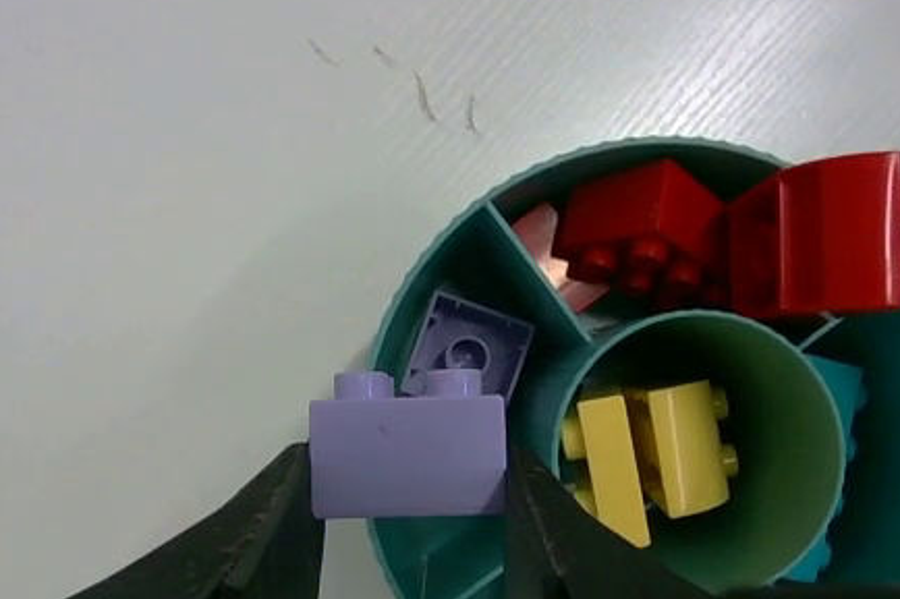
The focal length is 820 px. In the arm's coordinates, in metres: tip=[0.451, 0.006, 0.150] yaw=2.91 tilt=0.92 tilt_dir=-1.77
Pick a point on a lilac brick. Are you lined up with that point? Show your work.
Lilac brick: at (428, 454)
Going straight down, the gripper lands at: (415, 468)
Offset right in the image ≈ 0.003 m
Offset up in the image ≈ 0.004 m
Image right, in the arm's axes = (cos(yaw), sin(yaw)) = (cos(2.91), sin(2.91)) = (-0.973, 0.230)
Image up, in the arm's axes = (-sin(yaw), cos(yaw)) = (-0.230, -0.973)
Move = offset right × image right + offset up × image up = 0.003 × (-0.973, 0.230) + 0.004 × (-0.230, -0.973) = (-0.004, -0.003) m
Goal = tip + move = (0.451, 0.006) + (-0.004, -0.003) = (0.447, 0.003) m
Distance to move = √((-0.004)² + (-0.003)²) = 0.005 m
Lined up (within 0.02 m)? 0.005 < 0.02, so yes
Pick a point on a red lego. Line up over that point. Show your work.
Red lego: at (820, 231)
Going straight down, the gripper lands at: (415, 468)
Offset right in the image ≈ 0.083 m
Offset up in the image ≈ 0.047 m
Image right, in the arm's axes = (cos(yaw), sin(yaw)) = (cos(2.91), sin(2.91)) = (-0.973, 0.230)
Image up, in the arm's axes = (-sin(yaw), cos(yaw)) = (-0.230, -0.973)
Move = offset right × image right + offset up × image up = 0.083 × (-0.973, 0.230) + 0.047 × (-0.230, -0.973) = (-0.092, -0.027) m
Goal = tip + move = (0.451, 0.006) + (-0.092, -0.027) = (0.359, -0.021) m
Distance to move = √((-0.092)² + (-0.027)²) = 0.096 m
Lined up already (within 0.02 m)? 0.096 ≥ 0.02, so no
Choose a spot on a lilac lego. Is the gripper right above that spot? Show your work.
Lilac lego: at (465, 334)
Going straight down, the gripper lands at: (415, 468)
Offset right in the image ≈ 0.007 m
Offset up in the image ≈ 0.032 m
Image right, in the arm's axes = (cos(yaw), sin(yaw)) = (cos(2.91), sin(2.91)) = (-0.973, 0.230)
Image up, in the arm's axes = (-sin(yaw), cos(yaw)) = (-0.230, -0.973)
Move = offset right × image right + offset up × image up = 0.007 × (-0.973, 0.230) + 0.032 × (-0.230, -0.973) = (-0.014, -0.030) m
Goal = tip + move = (0.451, 0.006) + (-0.014, -0.030) = (0.437, -0.024) m
Distance to move = √((-0.014)² + (-0.030)²) = 0.033 m
Lined up (within 0.02 m)? 0.033 ≥ 0.02, so no
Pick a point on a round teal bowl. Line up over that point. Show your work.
Round teal bowl: at (892, 531)
Going straight down, the gripper lands at: (415, 468)
Offset right in the image ≈ 0.120 m
Offset up in the image ≈ -0.023 m
Image right, in the arm's axes = (cos(yaw), sin(yaw)) = (cos(2.91), sin(2.91)) = (-0.973, 0.230)
Image up, in the arm's axes = (-sin(yaw), cos(yaw)) = (-0.230, -0.973)
Move = offset right × image right + offset up × image up = 0.120 × (-0.973, 0.230) + (-0.023) × (-0.230, -0.973) = (-0.111, 0.050) m
Goal = tip + move = (0.451, 0.006) + (-0.111, 0.050) = (0.340, 0.056) m
Distance to move = √((-0.111)² + 0.050²) = 0.122 m
Lined up already (within 0.02 m)? 0.122 ≥ 0.02, so no
